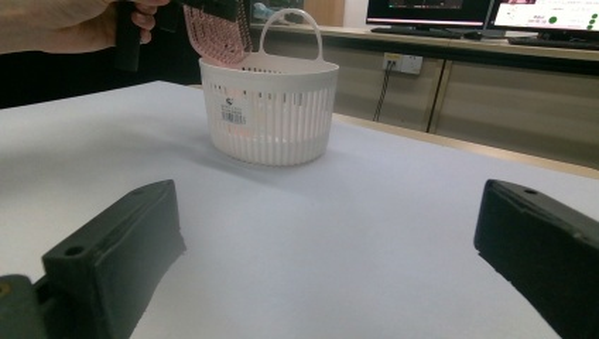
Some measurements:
Wider than 10 cm? I mean the basket seen at x=269, y=93. Yes or no? yes
please estimate depth for the basket seen at x=269, y=93 about 29.2 cm
Distance, the basket seen at x=269, y=93 to the brush handle seen at x=127, y=31? about 18.5 cm
